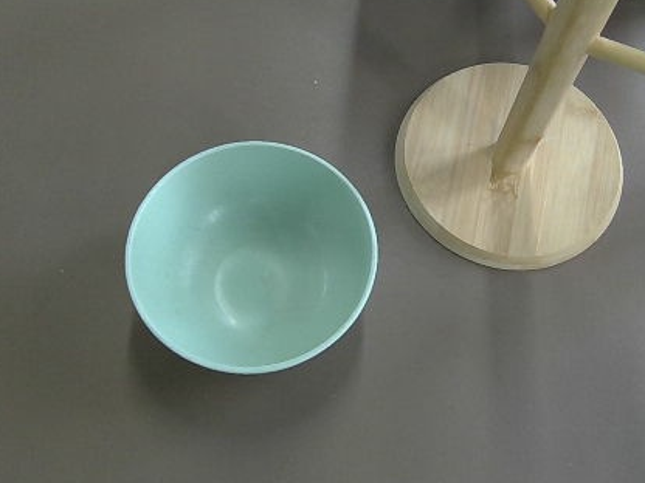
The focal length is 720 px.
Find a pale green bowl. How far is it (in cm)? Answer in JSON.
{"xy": [253, 246], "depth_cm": 43.1}
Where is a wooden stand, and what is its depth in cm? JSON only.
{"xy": [507, 158], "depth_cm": 44.6}
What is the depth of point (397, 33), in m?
0.514
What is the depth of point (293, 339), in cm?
39.5
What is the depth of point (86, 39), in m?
0.497
